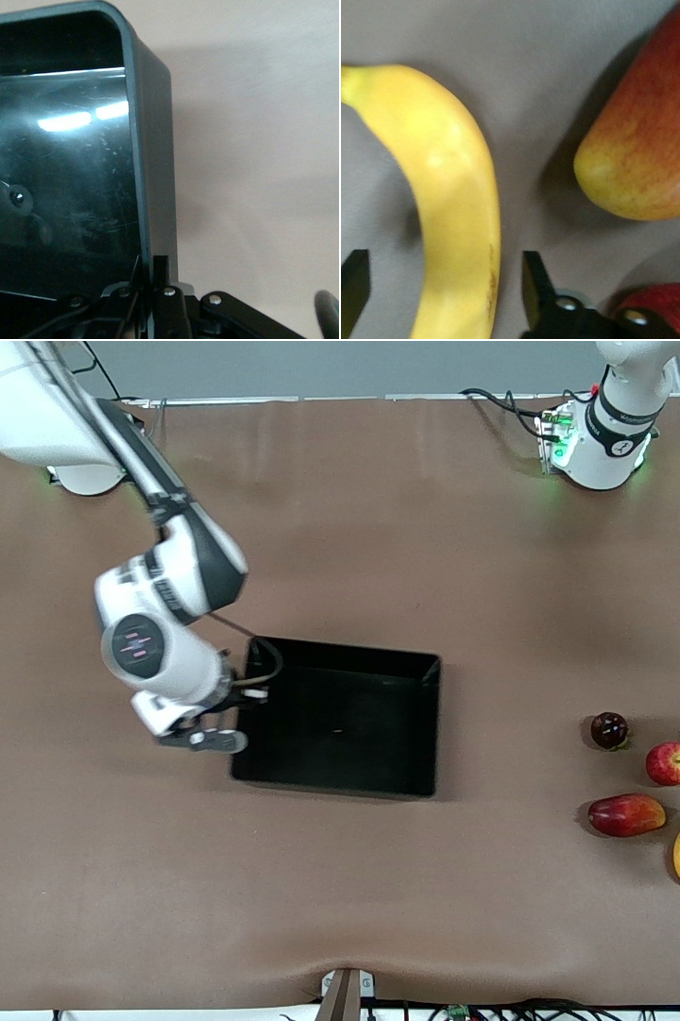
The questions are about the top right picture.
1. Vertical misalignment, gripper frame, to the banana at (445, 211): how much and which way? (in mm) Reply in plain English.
To line the gripper up with the banana at (445, 211) in its own frame, it must move 35 millimeters up.
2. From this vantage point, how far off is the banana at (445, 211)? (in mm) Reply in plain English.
The estimated depth of the banana at (445, 211) from the camera is 147 millimeters.
